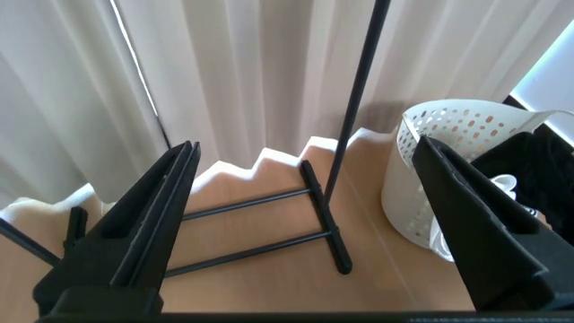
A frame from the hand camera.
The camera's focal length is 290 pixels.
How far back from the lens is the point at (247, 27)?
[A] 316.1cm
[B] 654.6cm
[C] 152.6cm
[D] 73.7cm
[D] 73.7cm
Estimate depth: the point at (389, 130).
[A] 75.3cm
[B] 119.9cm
[B] 119.9cm
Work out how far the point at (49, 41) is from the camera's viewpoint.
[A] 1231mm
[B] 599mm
[B] 599mm
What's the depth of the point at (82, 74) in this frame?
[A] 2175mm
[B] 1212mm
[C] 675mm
[C] 675mm
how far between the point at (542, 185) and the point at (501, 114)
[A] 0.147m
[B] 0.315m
[B] 0.315m
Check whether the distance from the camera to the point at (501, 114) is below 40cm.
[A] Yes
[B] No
[B] No
